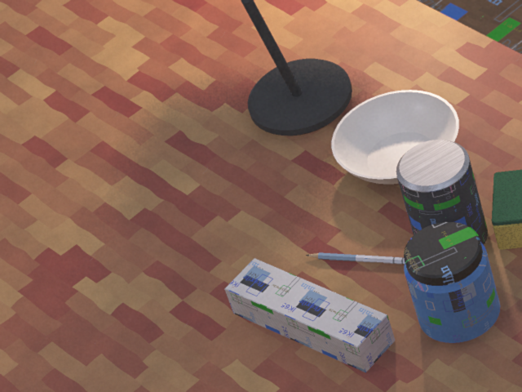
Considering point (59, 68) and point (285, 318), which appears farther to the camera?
point (59, 68)

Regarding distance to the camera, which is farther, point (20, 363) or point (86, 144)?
point (86, 144)

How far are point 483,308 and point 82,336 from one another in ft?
1.417

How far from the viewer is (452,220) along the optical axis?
245.2cm

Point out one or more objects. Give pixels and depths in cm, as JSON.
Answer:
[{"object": "bowl", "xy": [391, 131], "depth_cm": 265.5}, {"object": "pencil", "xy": [358, 258], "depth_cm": 252.6}]

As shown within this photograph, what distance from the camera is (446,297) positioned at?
93.08 inches

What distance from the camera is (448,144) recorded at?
2461 millimetres

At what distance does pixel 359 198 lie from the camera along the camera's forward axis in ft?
8.527

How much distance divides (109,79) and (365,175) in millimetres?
391

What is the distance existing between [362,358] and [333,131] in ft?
1.196

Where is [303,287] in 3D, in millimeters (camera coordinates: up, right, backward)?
(-92, 42, -2468)

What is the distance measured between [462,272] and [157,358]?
344mm

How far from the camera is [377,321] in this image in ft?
7.902

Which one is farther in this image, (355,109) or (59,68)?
(59,68)

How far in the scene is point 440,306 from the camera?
2374mm

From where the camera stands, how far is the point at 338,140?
262.6 centimetres

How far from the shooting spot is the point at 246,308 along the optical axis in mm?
2492

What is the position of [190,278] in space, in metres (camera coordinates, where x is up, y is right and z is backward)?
(-0.085, -0.074, -2.575)
